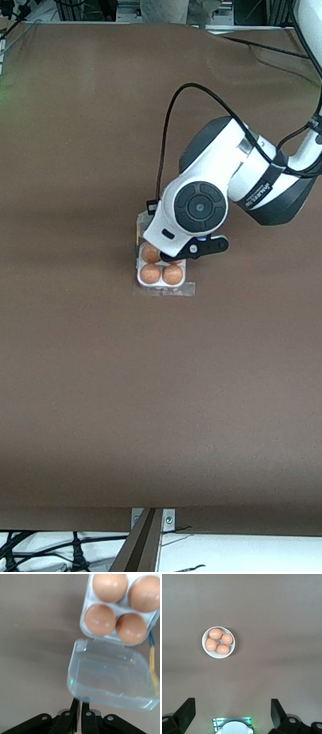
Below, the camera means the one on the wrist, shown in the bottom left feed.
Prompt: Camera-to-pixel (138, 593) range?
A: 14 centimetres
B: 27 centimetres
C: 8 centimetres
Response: A

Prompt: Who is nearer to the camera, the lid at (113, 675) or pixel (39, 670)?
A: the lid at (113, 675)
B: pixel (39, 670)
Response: A

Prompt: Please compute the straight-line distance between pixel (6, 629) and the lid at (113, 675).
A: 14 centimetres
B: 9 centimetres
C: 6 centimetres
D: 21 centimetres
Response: D

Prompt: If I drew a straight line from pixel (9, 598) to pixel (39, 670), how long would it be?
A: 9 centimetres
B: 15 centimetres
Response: B

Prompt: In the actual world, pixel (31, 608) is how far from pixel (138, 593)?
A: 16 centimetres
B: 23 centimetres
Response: A

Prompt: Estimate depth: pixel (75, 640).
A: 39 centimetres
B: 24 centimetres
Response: B

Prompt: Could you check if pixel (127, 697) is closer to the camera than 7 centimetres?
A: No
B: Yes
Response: A

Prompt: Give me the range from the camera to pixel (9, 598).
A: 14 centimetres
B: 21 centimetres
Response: B

